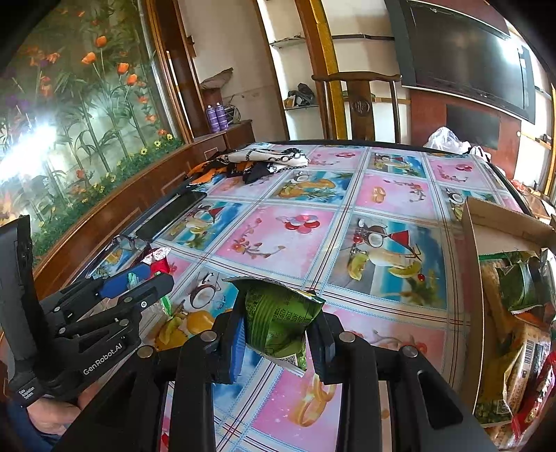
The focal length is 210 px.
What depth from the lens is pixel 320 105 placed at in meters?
1.199

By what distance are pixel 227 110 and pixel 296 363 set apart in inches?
70.40

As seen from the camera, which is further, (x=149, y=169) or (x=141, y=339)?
(x=149, y=169)

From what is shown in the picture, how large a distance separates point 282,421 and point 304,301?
106mm

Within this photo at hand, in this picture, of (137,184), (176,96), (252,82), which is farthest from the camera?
(252,82)

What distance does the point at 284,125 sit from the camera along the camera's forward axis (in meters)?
1.345

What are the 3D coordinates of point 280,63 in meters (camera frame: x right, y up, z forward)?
(0.046, 1.236, 1.121)

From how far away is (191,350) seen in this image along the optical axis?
0.068m

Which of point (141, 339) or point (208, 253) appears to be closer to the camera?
point (141, 339)

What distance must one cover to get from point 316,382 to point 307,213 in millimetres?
224

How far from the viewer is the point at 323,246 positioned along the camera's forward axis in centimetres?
24.5

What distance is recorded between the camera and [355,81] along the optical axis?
0.782 meters

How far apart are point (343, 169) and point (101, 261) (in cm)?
52.6

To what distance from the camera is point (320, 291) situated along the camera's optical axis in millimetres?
198

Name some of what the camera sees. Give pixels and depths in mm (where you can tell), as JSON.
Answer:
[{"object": "crumpled green snack packet", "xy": [271, 303], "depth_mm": 94}, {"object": "open cardboard box", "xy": [473, 278]}]

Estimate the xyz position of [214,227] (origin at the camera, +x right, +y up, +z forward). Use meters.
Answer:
(-0.094, 0.020, 0.329)

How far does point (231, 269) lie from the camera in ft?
0.813

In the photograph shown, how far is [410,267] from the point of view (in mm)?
193
